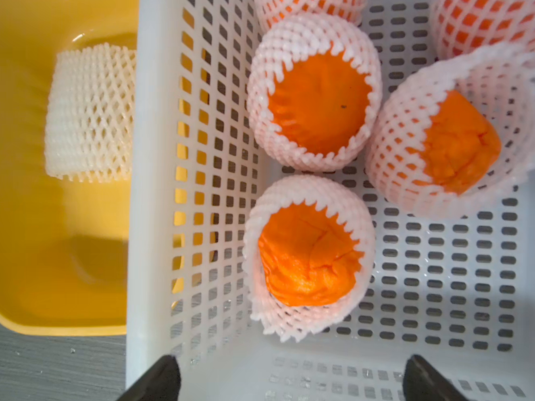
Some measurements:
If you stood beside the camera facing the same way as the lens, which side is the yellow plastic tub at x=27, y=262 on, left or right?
left
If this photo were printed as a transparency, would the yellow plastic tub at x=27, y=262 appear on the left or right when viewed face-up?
left
